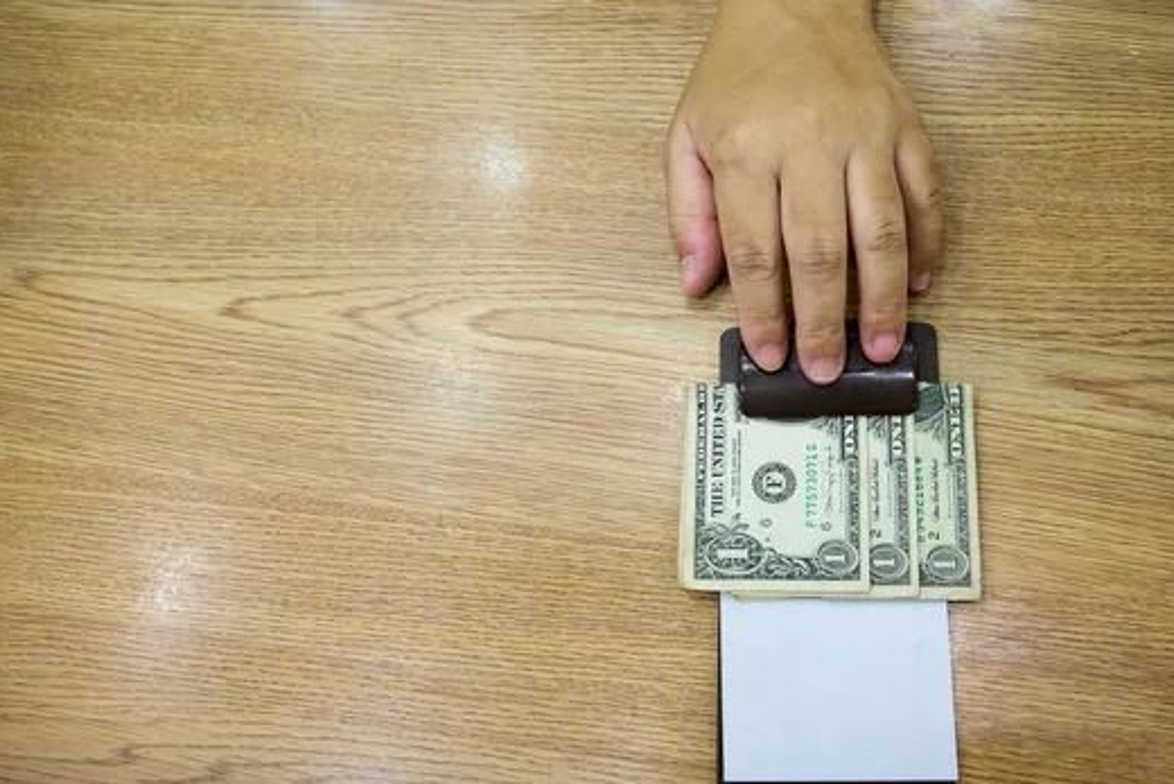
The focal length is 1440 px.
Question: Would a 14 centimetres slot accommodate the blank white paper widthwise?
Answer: yes

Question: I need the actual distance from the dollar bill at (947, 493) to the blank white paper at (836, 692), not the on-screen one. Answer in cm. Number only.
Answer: 8.4

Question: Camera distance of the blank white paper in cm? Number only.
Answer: 51.5

